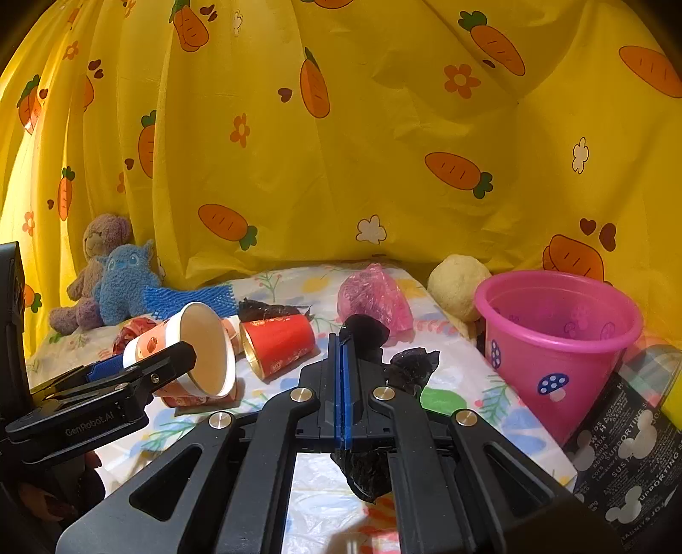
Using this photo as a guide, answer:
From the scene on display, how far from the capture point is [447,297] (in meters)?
0.479

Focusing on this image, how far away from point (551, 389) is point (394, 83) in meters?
0.628

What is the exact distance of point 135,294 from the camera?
483mm

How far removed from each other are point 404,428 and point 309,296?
17.82 inches

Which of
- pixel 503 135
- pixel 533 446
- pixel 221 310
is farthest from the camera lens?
pixel 503 135

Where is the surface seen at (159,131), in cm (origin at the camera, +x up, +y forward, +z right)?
(32.1, 40.8, -39.1)

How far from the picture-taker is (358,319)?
0.129 m

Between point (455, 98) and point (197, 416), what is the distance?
71.8 cm

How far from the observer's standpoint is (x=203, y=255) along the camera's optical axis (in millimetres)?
583

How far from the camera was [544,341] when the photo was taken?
0.561 feet

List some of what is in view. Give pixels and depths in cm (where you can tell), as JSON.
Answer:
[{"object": "crumpled black plastic bag", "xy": [366, 473]}, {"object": "red paper cup", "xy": [277, 347], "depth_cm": 29.9}, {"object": "pink plastic bag", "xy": [373, 298], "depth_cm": 33.6}, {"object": "pink bucket", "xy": [559, 336]}]

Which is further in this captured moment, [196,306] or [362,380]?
[196,306]

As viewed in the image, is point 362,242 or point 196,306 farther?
point 362,242

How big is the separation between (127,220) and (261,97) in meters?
0.556

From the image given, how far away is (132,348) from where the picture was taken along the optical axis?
6.12 inches

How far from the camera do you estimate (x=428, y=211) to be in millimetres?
563

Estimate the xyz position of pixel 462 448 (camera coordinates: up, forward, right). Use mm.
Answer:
(-46, 54, 33)

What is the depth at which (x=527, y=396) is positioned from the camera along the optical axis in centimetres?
20.6
